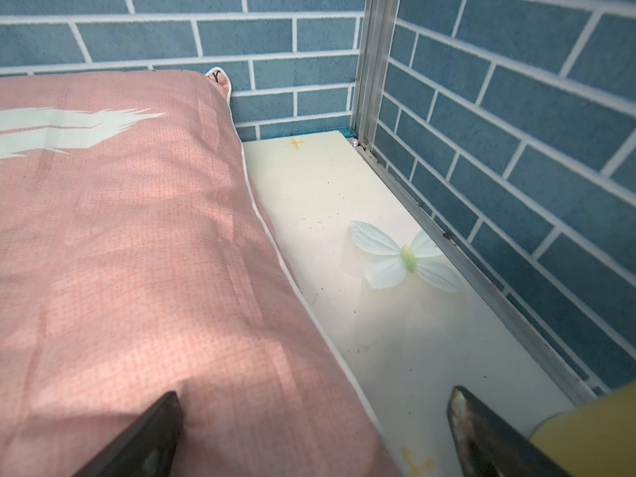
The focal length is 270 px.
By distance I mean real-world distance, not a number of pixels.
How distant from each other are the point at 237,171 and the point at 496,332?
248 mm

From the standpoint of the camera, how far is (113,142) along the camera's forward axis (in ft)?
0.66

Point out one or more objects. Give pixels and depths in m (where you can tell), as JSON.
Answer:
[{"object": "salmon cloth", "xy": [86, 247], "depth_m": 0.129}, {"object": "cup", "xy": [624, 413]}]

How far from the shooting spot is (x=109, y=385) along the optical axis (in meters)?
0.09

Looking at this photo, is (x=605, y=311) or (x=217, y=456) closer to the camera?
(x=217, y=456)

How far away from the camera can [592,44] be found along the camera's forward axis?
0.20 meters

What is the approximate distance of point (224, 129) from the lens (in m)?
0.27

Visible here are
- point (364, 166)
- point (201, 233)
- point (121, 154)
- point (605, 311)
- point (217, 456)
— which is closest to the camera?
point (217, 456)

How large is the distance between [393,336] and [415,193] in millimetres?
241

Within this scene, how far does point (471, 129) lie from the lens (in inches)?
11.83

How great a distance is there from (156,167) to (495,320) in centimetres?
29.0

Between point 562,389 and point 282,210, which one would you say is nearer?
point 562,389

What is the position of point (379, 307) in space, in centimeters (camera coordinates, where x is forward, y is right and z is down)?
(22.9, 5.1, 5.5)

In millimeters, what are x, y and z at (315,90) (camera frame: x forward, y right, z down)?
(403, -5, -206)

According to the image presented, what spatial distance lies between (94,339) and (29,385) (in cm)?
2.2

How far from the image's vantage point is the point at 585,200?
219 millimetres

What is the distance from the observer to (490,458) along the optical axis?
7.3 centimetres

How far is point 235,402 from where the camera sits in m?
0.09
